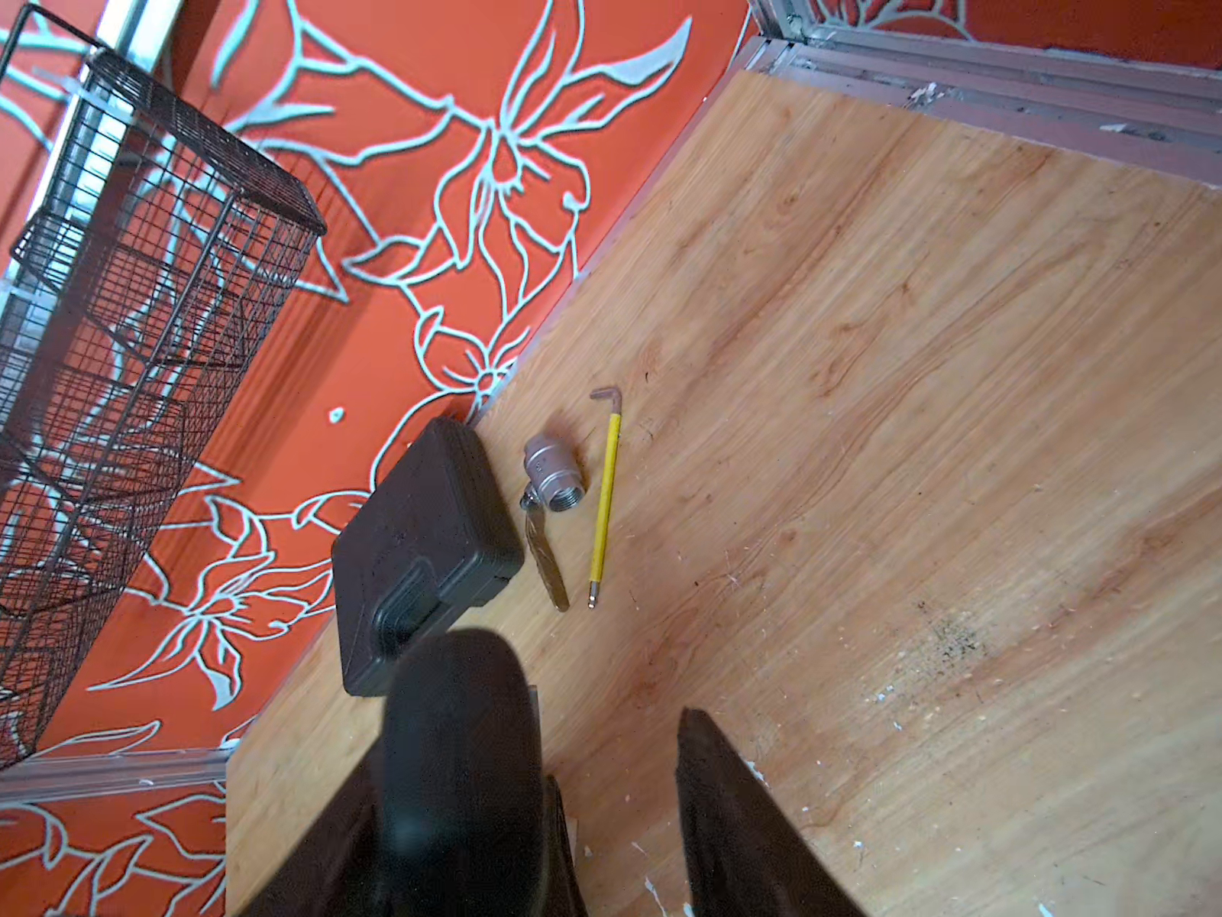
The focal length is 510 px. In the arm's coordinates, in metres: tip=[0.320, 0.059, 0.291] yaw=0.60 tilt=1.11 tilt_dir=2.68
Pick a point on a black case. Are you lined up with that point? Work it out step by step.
Black case: pixel (426, 552)
Spot straight below the gripper: (917, 718)
Gap right in the image ~ -0.364 m
Gap up in the image ~ 0.130 m
Image right, in the arm's axes = (cos(yaw), sin(yaw)) = (cos(0.60), sin(0.60)) = (0.825, 0.565)
Image up, in the arm's axes = (-sin(yaw), cos(yaw)) = (-0.565, 0.825)
Move = gap right * image right + gap up * image up = -0.364 * (0.825, 0.565) + 0.130 * (-0.565, 0.825) = (-0.374, -0.098) m
Target = tip + move = (0.320, 0.059) + (-0.374, -0.098) = (-0.054, -0.039) m
Length of the move = sqrt((-0.374)**2 + (-0.098)**2) = 0.387 m
Lined up (within 0.02 m)? 0.387 >= 0.02, so no
